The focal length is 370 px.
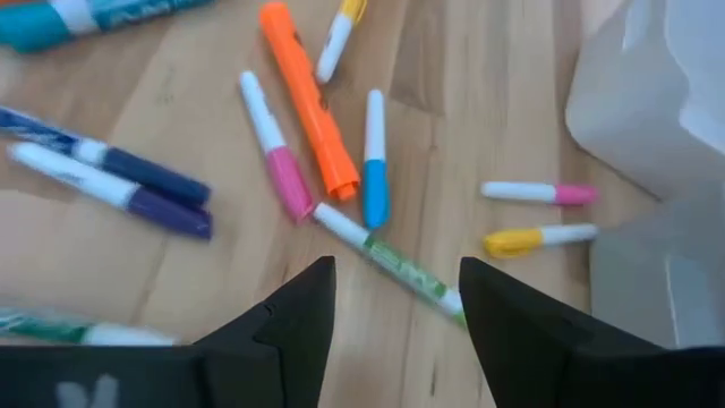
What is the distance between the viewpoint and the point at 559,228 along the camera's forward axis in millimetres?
228

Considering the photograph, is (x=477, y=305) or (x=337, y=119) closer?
(x=477, y=305)

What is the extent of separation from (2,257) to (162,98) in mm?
94

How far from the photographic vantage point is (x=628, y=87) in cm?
22.5

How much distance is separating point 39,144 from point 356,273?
14.7cm

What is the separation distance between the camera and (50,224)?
151mm

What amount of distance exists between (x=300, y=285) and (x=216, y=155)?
12.2 cm

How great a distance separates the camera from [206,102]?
0.191 meters

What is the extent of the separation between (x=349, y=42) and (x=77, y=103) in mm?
152

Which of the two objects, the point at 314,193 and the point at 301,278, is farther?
the point at 314,193

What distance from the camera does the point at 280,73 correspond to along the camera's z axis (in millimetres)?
211

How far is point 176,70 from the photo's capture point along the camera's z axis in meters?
0.192

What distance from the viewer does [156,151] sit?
0.573ft

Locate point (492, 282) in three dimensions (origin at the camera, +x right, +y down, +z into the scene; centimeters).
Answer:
(3.0, 1.8, 8.6)

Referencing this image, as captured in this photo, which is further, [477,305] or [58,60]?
[58,60]

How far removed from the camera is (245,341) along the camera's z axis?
2.34 inches

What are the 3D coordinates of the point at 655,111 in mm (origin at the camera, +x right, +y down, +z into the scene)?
(175, -57, 219)
